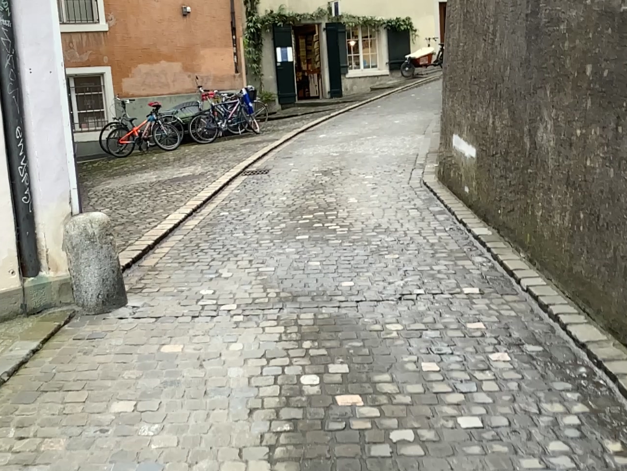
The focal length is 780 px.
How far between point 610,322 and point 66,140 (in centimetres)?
299

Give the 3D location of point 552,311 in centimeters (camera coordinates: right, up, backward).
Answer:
(123, -39, -414)

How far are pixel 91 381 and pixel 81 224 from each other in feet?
3.78

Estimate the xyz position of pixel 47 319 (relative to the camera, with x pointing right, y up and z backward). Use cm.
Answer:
(-143, -45, -413)

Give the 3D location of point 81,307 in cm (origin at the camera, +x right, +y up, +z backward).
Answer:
(-129, -40, -428)

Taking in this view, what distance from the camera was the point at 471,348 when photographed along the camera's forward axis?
3728 millimetres

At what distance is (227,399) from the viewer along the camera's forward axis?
3281 mm

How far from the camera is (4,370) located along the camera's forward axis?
11.5 feet

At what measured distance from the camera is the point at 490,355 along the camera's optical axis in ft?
11.9

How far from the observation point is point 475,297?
4473 mm

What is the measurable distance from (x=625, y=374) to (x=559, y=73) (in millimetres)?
1814

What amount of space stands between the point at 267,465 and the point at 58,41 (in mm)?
2722

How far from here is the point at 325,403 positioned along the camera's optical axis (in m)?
3.24

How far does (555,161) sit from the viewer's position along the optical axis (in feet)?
14.6

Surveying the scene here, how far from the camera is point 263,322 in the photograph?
4.17m

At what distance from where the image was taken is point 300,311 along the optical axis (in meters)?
4.31
